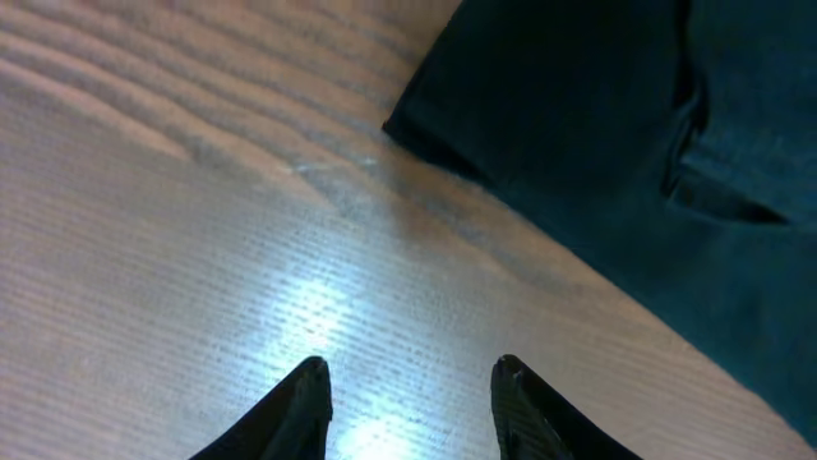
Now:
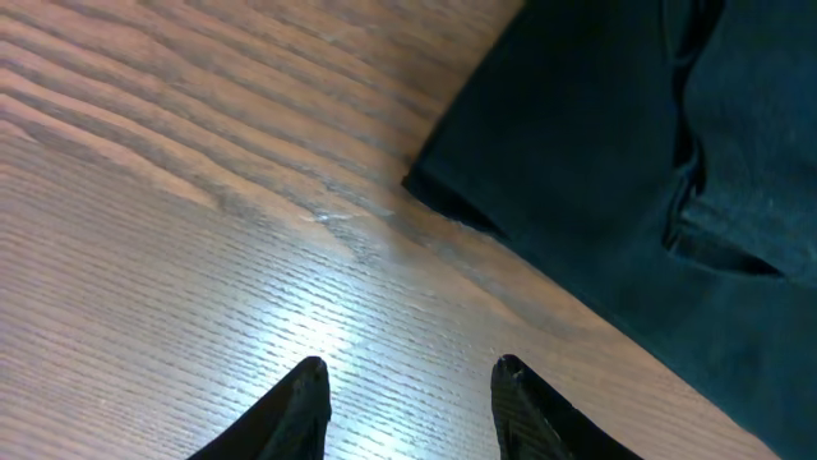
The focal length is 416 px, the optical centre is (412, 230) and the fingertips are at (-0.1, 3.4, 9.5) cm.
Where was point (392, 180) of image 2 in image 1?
[373, 127]
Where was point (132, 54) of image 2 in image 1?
out of view
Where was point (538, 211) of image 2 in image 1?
[529, 158]
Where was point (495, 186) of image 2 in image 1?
[483, 132]
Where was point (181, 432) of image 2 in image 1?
[166, 391]
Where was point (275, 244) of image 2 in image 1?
[252, 197]
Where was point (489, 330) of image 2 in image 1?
[478, 286]
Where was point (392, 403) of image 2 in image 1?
[379, 361]
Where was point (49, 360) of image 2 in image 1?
[28, 320]
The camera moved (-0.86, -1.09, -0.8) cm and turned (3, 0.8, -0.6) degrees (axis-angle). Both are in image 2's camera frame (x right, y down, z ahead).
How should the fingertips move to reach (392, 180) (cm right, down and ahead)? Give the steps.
Match in image 1: (373, 127)
Lens distortion: small
Without the rotation = (373, 127) rotated by (-3, -0.8, 0.6) degrees = (369, 149)
Shift in y = 149 - 180 = -31 px
Pixels from centre = 149 - 230 = -81 px
Depth = (focal length * move down - pixels from centre * move ahead) / shift = (416 * (-1.09) - (-81) * (-0.8)) / (-31) = (-453.44 - 64.8) / (-31) = -518.24 / (-31) = 16.7 cm
Right of the camera = (x - centre x) * depth / focal length = (392 - 412) * 16.7 / 416 = -0.8 cm
Down from the camera = (y - centre y) * depth / focal length = (180 - 230) * 16.7 / 416 = -2.0 cm
Offset = (right, down, depth) - fingertips = (-0.8, -2.0, 16.7) - (-0.1, 3.4, 9.5) = (-0.7, -5.4, 7.2) cm
Between the fingers? no
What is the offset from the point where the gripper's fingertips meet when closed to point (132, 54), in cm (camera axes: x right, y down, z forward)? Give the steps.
Match in image 1: out of view, so can't triangulate
Depth by eye ≈ 16.0 cm
Right of the camera ≈ -10.9 cm
Down from the camera ≈ -6.9 cm
Offset = (right, down, depth) - fingertips = (-10.9, -6.9, 16.0) - (-0.1, 3.4, 9.5) = (-10.8, -10.3, 6.5) cm
Between the fingers? no
